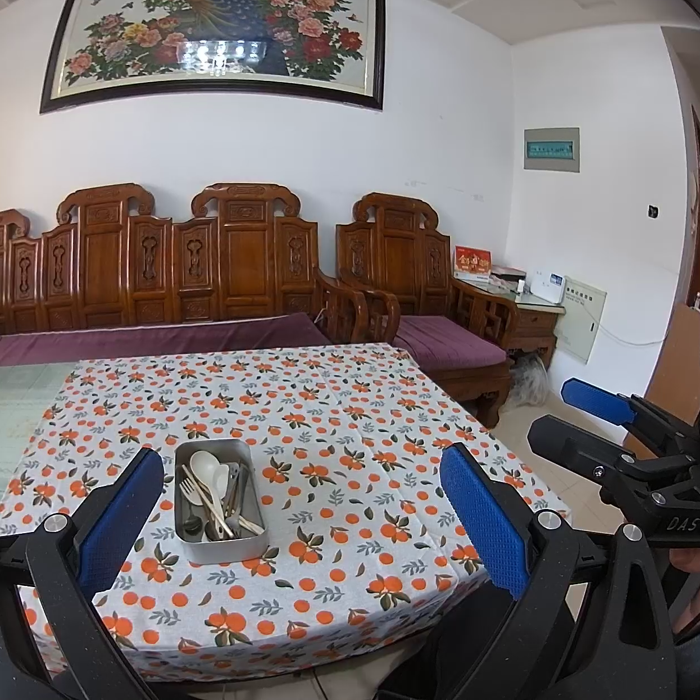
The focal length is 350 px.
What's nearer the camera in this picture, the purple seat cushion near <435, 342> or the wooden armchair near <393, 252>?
The purple seat cushion
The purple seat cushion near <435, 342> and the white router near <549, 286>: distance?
Approximately 98.1 cm
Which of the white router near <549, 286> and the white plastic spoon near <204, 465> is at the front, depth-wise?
The white plastic spoon
